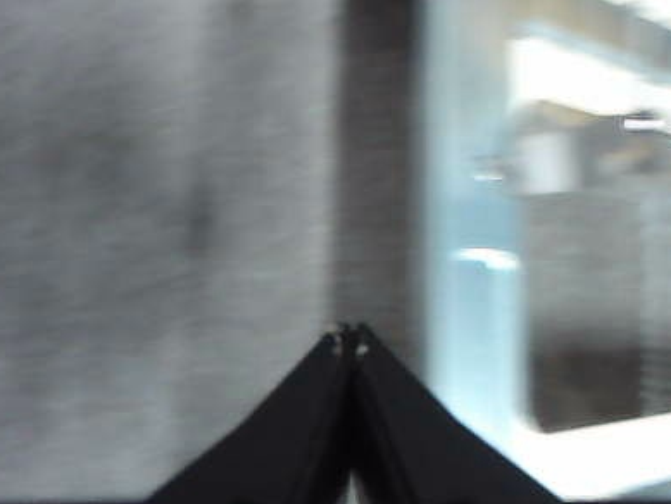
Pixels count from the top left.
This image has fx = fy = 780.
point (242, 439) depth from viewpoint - 9.4cm
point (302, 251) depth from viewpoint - 20.5cm
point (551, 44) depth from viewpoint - 21.3cm
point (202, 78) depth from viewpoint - 18.6cm
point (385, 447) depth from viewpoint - 9.1cm
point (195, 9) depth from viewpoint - 18.4cm
